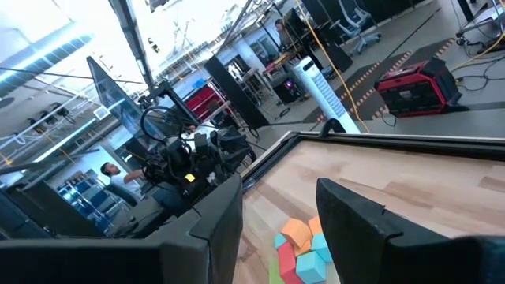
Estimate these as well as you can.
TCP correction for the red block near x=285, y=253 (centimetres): right by 3.4 / down by 24.9
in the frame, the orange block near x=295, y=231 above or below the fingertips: below
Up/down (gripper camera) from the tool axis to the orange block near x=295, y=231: down
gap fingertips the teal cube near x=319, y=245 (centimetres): 30.0
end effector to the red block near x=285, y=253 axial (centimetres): 22.2
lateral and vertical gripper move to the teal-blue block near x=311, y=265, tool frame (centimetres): right by 6.4 / down by 22.3
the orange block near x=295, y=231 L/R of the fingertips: right
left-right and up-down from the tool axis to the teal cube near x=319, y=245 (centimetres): right by 8.0 / down by 21.1
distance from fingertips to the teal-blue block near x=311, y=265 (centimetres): 29.0
